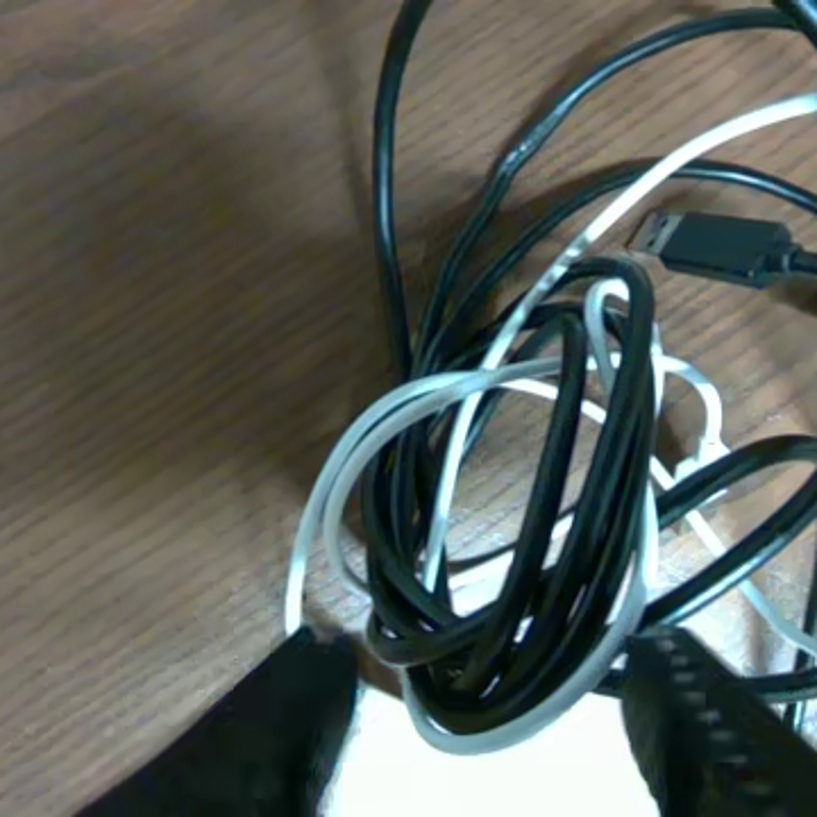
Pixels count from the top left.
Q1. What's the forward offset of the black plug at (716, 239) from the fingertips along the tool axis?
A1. Approx. 10.7 cm

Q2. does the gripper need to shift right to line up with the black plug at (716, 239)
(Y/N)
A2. Y

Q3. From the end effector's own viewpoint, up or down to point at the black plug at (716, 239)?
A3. Up

